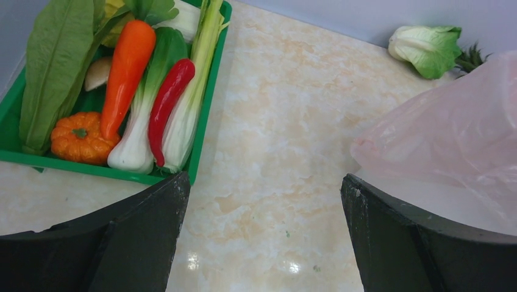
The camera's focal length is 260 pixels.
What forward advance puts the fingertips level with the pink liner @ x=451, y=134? Estimated 96 mm.
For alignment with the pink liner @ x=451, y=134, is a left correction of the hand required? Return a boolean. false
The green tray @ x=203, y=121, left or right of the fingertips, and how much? Approximately 88 mm to the left.
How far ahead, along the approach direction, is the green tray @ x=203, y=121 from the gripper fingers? 197 mm along the approach axis.
